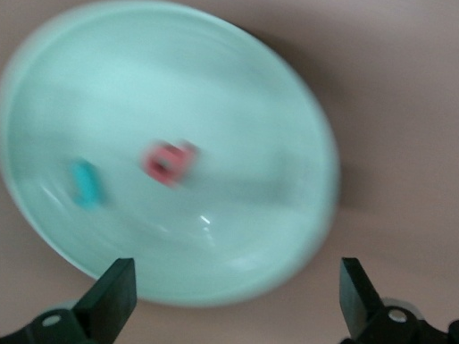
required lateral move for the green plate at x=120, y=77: left
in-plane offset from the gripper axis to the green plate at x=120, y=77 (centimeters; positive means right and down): -7.2, -9.2
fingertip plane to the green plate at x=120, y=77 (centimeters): 4.6
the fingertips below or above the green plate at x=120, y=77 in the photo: below
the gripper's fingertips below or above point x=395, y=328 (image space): above
